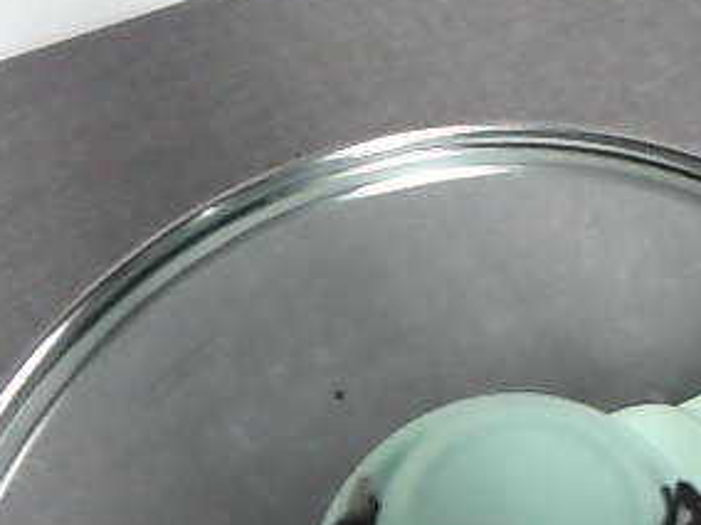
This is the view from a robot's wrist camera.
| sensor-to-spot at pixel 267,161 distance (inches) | 20.5 |
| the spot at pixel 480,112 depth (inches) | 20.7 |
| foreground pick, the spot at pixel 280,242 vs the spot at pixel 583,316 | spot at pixel 280,242 |
